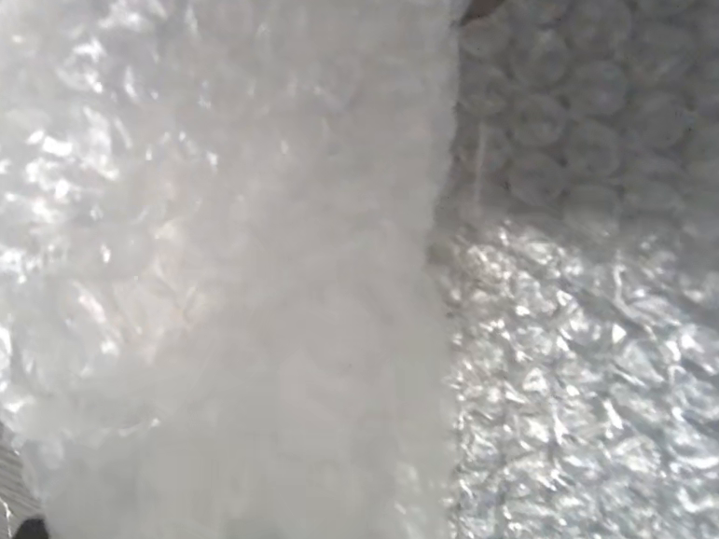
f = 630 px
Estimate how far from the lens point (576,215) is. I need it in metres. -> 0.137
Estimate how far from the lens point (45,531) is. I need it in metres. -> 0.083
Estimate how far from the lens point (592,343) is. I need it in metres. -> 0.147
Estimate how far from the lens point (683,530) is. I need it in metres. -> 0.158
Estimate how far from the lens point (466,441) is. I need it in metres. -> 0.162
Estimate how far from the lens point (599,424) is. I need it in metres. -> 0.154
